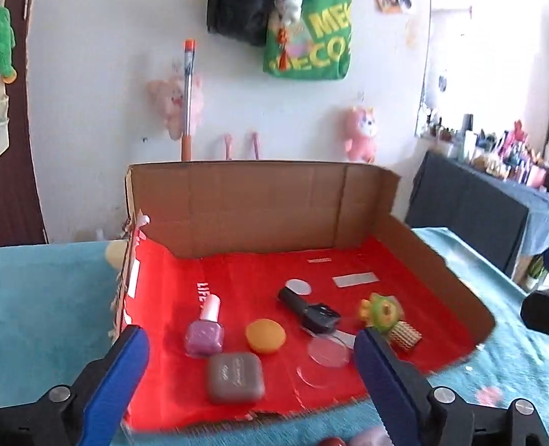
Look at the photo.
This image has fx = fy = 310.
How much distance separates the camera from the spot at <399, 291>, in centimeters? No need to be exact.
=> The camera is 39 centimeters from the spot at <399, 291>.
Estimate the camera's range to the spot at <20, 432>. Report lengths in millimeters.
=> Somewhere near 45 millimeters.
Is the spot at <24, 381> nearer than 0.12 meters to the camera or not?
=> no
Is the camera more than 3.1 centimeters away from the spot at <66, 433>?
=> yes
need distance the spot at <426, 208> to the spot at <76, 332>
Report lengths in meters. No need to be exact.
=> Close to 1.51 meters.
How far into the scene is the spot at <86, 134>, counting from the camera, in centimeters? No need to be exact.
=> It's about 107 centimeters away.
